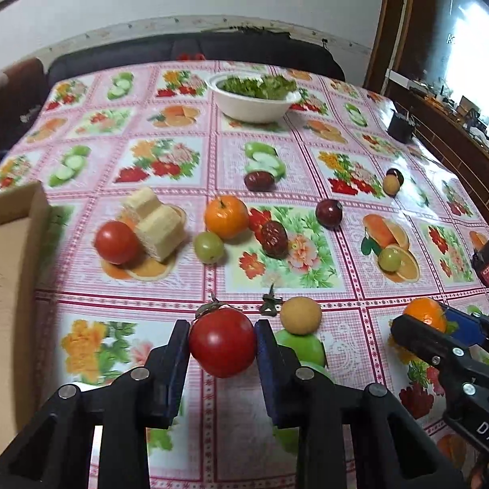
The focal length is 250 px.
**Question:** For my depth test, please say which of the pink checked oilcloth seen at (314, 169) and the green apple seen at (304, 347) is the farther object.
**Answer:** pink checked oilcloth

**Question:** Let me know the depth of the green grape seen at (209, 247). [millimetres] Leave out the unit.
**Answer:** 181

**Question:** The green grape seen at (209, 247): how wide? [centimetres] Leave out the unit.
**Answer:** 2

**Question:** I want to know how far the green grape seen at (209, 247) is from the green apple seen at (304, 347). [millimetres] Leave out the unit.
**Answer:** 99

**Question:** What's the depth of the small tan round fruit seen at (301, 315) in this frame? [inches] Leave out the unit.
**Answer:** 6

